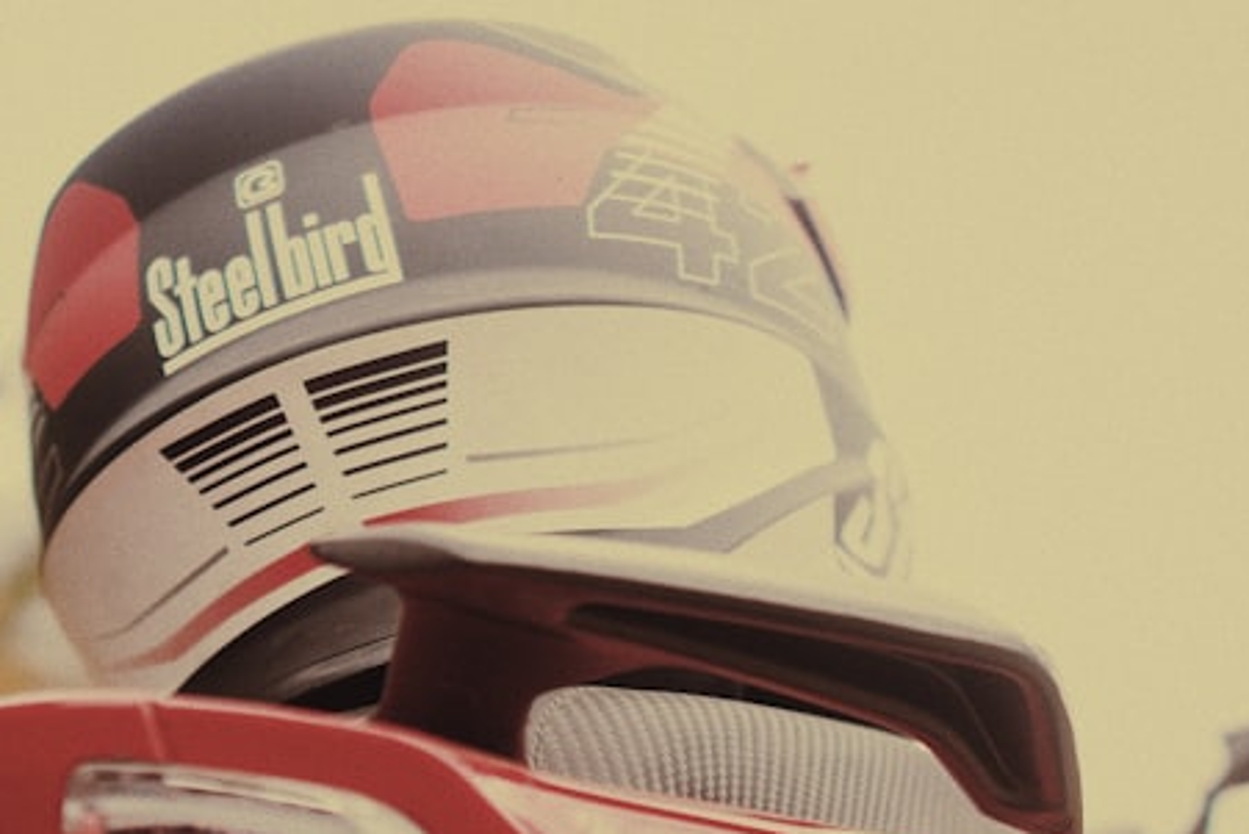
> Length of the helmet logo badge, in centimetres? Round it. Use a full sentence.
The physical length of the helmet logo badge comes to roughly 9 cm.
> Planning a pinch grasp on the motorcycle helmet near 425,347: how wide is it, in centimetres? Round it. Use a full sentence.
The width across the motorcycle helmet near 425,347 works out to 23 cm.
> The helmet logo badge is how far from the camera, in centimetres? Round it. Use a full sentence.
The helmet logo badge appears at a camera distance of 74 cm.
